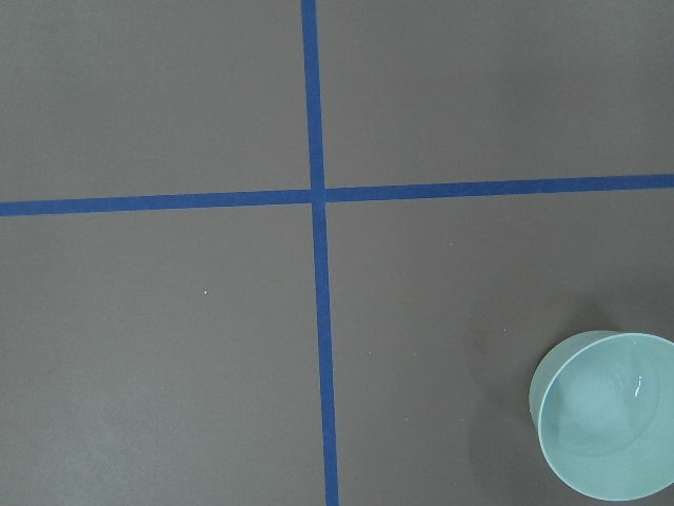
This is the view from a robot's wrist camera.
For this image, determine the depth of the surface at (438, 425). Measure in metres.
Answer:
0.380 metres
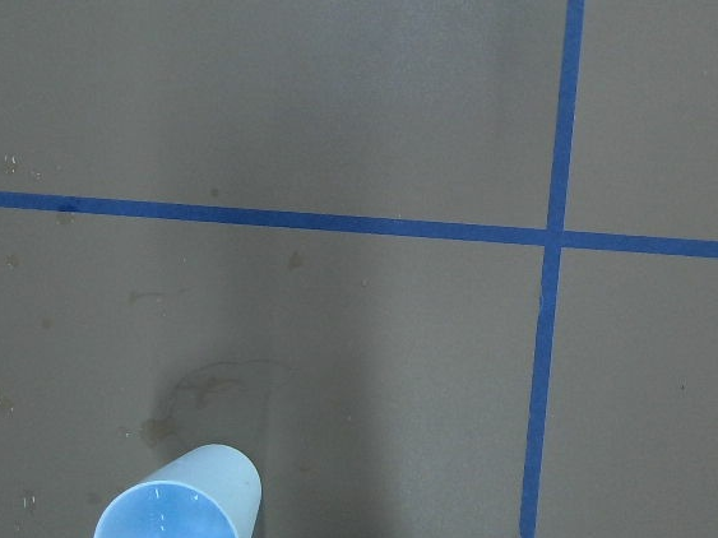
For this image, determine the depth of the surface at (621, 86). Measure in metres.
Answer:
0.341 metres
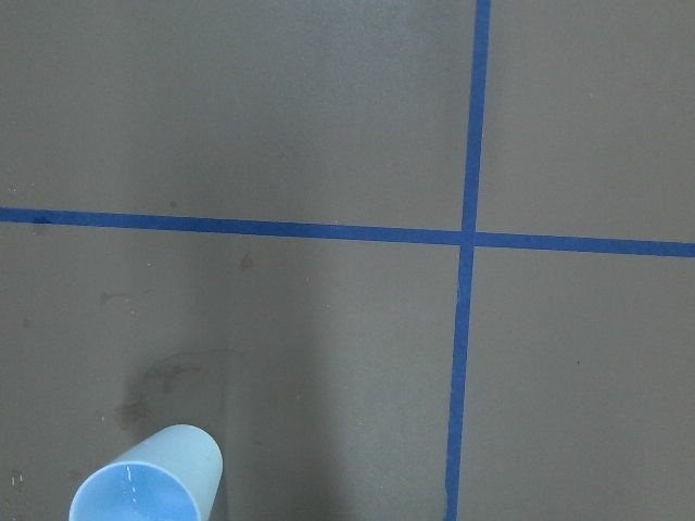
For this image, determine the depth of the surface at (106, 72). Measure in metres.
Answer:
0.348 metres
